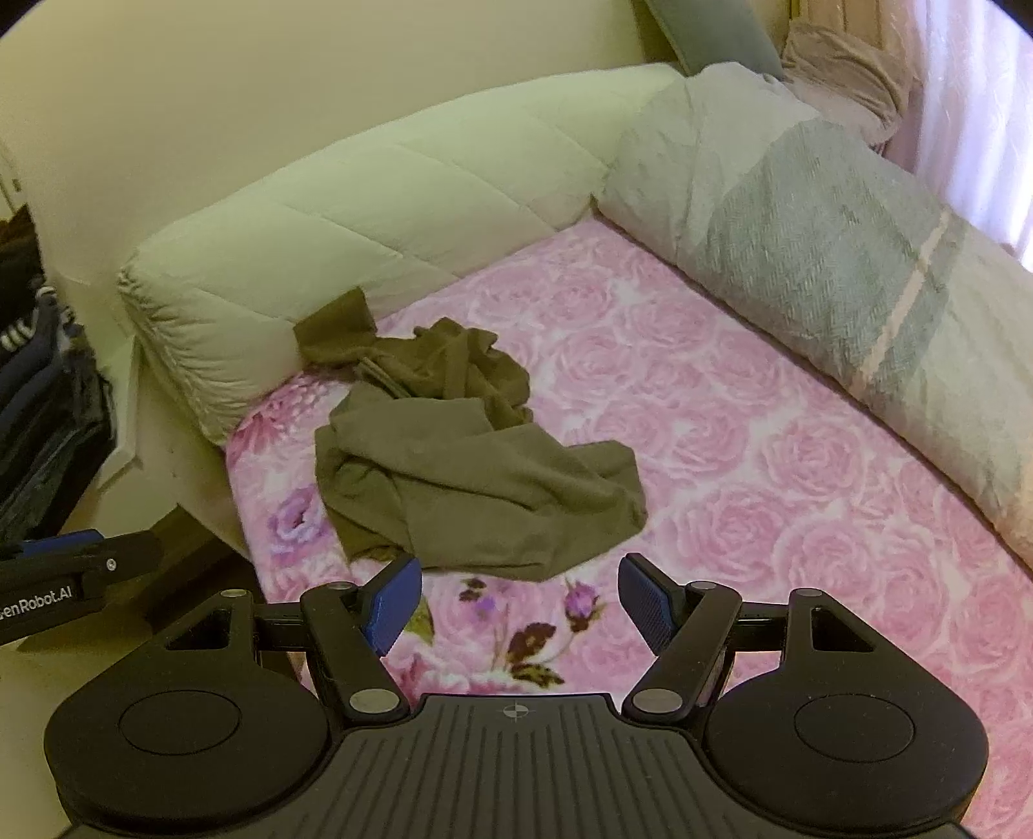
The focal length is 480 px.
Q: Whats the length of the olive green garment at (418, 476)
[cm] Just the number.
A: 34.9
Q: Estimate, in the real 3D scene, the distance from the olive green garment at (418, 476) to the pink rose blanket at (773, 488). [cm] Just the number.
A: 38.1
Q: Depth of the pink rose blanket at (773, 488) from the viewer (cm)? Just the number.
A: 47.9
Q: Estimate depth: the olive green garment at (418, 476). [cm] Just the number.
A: 46.4
